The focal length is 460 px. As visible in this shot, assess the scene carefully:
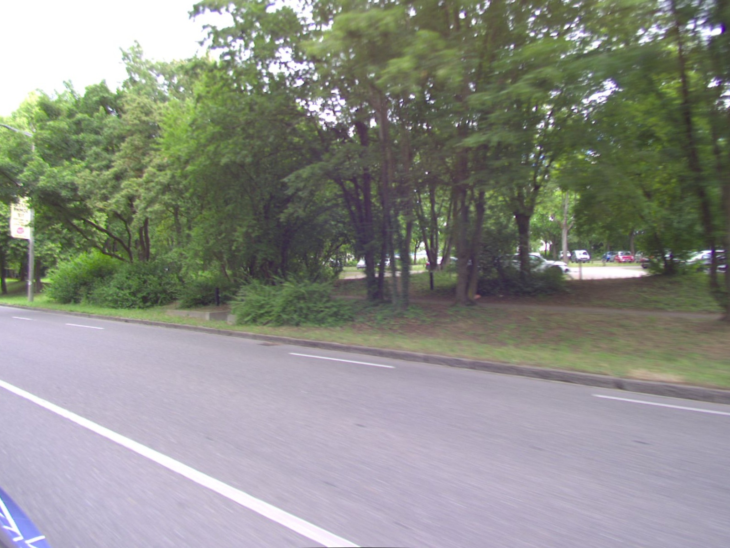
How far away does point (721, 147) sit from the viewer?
9.14 meters

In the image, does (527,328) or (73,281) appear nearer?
(527,328)

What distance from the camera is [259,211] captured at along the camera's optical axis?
1763cm

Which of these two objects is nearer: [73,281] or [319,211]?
[319,211]

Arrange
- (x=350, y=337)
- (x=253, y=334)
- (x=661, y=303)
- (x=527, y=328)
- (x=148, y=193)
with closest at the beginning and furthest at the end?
(x=527, y=328) → (x=350, y=337) → (x=253, y=334) → (x=661, y=303) → (x=148, y=193)

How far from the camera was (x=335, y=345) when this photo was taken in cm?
1044

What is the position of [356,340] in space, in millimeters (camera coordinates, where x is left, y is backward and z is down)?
(213, -10935, 1557)

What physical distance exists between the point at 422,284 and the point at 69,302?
2179cm

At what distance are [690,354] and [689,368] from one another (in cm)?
116

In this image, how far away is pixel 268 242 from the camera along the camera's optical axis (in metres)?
16.9

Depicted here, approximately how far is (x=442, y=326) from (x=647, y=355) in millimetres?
4911

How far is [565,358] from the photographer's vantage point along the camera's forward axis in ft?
26.8

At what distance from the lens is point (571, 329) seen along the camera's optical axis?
1040 cm

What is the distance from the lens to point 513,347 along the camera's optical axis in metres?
9.71

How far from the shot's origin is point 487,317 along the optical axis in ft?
40.1

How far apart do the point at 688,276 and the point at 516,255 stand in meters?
6.20

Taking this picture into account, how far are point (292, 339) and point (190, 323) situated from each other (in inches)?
252

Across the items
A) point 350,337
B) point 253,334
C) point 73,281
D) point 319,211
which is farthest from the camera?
point 73,281

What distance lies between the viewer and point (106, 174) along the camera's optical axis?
2244 cm

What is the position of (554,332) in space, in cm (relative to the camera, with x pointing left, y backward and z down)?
(-431, -1044, 130)

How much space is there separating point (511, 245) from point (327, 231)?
7.56m

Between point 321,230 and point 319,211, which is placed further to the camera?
point 319,211

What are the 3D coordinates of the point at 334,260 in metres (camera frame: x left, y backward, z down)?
(1.66, -24.67, -0.68)
